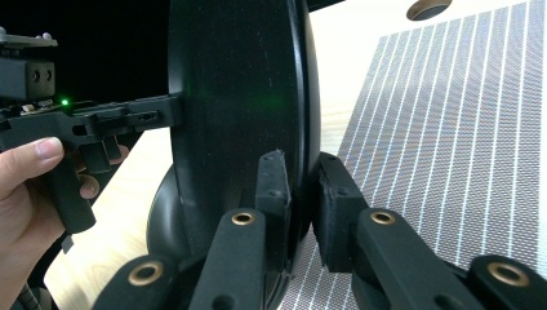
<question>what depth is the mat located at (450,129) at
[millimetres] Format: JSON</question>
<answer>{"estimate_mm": 235}</answer>
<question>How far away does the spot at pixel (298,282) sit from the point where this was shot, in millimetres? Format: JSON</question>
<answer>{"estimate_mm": 234}</answer>
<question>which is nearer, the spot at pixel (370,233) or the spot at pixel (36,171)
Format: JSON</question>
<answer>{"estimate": "spot at pixel (370,233)"}</answer>
